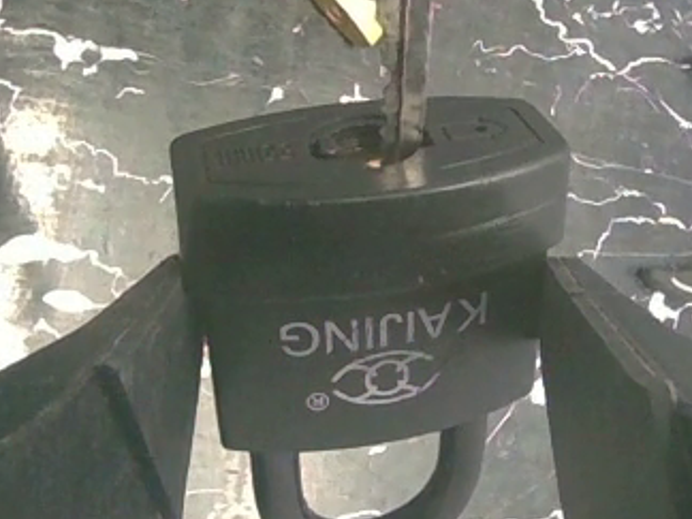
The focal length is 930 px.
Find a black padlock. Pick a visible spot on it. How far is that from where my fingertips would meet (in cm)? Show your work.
Where the fingertips would meet: pixel (378, 271), depth ≈ 14.9 cm
Black padlock: pixel (359, 261), depth ≈ 12.5 cm
Ahead = object depth − fingertip depth = 12.5 − 14.9 = -2.4 cm
Right of the fingertips ≈ -0.2 cm
Down from the fingertips ≈ -0.4 cm
Straight-line distance = √(ahead² + right² + down²) = √((-2.4)² + (-0.2)² + (-0.4)²) = 2.4 cm
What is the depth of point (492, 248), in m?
0.130
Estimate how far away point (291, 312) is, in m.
0.128
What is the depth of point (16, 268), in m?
0.281
